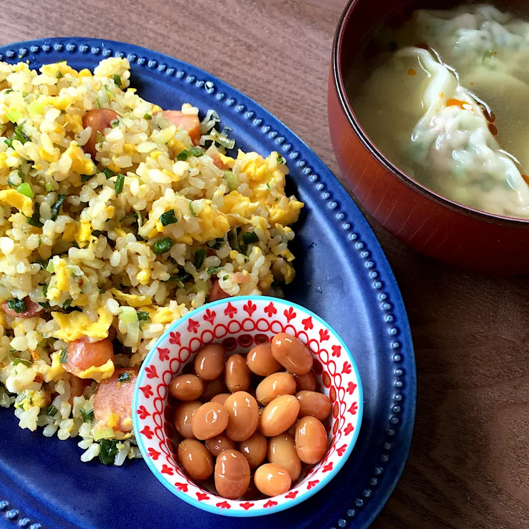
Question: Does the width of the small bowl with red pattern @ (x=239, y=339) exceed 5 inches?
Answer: no

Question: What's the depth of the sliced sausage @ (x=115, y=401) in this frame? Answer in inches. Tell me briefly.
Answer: 13.0 inches from the camera.

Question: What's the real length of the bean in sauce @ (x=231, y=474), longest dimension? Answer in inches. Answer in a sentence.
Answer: It comes to about 0.7 inches.

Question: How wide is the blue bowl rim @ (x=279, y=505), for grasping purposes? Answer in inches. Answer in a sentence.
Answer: I'd put it at 3.1 inches.

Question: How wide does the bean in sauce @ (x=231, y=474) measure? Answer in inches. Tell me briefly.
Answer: Maybe 0.5 inches.

